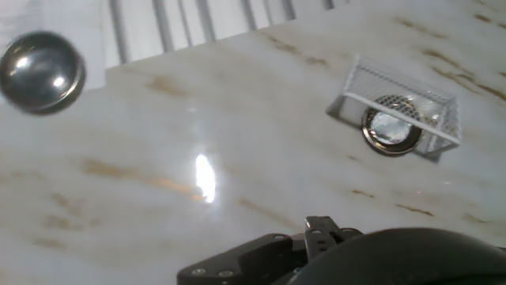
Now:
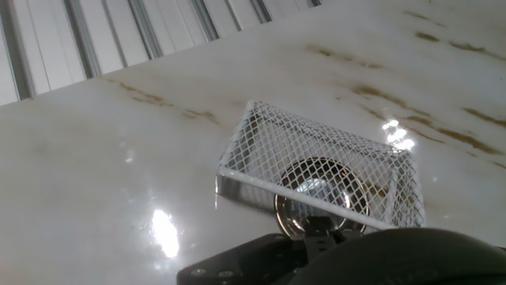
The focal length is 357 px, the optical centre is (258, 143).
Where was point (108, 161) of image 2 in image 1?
[262, 85]
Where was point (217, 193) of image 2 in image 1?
[326, 112]
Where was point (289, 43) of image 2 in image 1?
[382, 15]
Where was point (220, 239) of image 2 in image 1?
[328, 139]
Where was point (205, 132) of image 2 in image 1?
[321, 72]
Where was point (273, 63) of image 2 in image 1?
[369, 29]
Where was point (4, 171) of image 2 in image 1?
[201, 85]
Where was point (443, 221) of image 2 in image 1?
[472, 145]
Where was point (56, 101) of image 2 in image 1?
[230, 44]
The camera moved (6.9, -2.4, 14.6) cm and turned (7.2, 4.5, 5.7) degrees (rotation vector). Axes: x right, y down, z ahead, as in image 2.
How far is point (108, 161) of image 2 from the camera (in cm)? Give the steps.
In image 1: (262, 85)
Lens distortion: small
Corrected for the turn = (262, 85) rotated by (-7.2, -4.5, -5.7) degrees = (231, 131)
Disparity in x = 231 - 108 = 123 px
Pixels from centre = 231 - 258 = -27 px
Depth = (focal length * move right - pixels from centre * move ahead) / disparity = (357 * 6.9 - (-27) * 14.6) / 123 = (2463.3 - (-394.2)) / 123 = 2857.5 / 123 = 23.2 cm
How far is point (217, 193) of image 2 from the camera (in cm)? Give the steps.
In image 1: (326, 112)
Lens distortion: small
Corrected for the turn = (326, 112) rotated by (-7.2, -4.5, -5.7) degrees = (296, 152)
Disparity in x = 296 - 217 = 79 px
Pixels from centre = 296 - 258 = 38 px
Depth = (focal length * move right - pixels from centre * move ahead) / disparity = (357 * 6.9 - 38 * 14.6) / 79 = (2463.3 - 554.8) / 79 = 1908.5 / 79 = 24.2 cm
